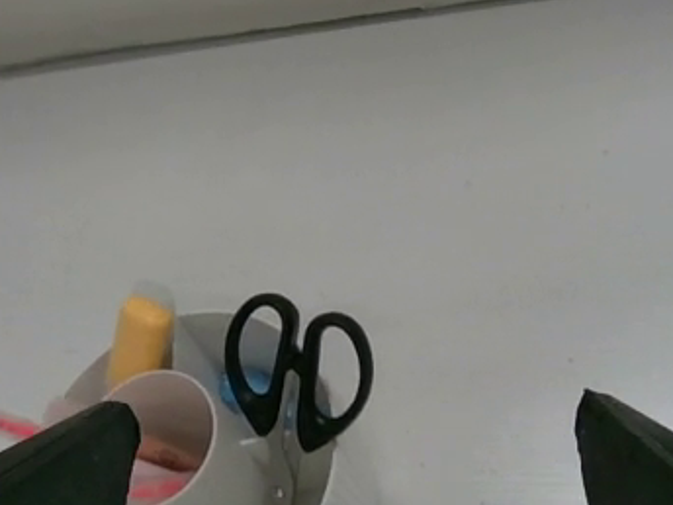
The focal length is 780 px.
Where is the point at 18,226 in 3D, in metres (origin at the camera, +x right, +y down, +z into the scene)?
(-0.233, -0.018, 0.584)

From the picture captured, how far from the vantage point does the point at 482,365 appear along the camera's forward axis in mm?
410

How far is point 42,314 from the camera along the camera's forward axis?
527 mm

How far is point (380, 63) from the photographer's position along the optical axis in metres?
0.570

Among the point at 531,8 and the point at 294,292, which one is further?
the point at 531,8

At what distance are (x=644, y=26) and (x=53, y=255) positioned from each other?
1.424ft

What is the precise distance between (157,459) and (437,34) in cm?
37.6

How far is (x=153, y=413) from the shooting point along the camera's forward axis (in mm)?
334

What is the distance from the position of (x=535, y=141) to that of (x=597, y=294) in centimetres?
11.9

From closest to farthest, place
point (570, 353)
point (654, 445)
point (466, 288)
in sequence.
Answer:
point (654, 445)
point (570, 353)
point (466, 288)

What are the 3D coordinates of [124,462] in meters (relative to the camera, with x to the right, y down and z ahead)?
(-0.039, 0.039, 0.143)

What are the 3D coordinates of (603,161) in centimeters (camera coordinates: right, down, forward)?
(16.1, -5.5, 46.2)

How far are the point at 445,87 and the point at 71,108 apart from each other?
30.9cm

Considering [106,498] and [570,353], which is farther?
[570,353]

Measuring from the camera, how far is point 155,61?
2.130 feet

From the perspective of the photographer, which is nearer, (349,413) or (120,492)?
(120,492)

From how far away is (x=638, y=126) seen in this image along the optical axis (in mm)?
470

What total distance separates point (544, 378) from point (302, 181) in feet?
0.712

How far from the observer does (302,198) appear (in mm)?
517

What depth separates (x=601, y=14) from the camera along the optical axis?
1.751ft

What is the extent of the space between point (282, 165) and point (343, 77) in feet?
0.282

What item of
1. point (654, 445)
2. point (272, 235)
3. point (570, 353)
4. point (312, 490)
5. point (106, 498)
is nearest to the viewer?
point (654, 445)

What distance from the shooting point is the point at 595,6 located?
54.0cm
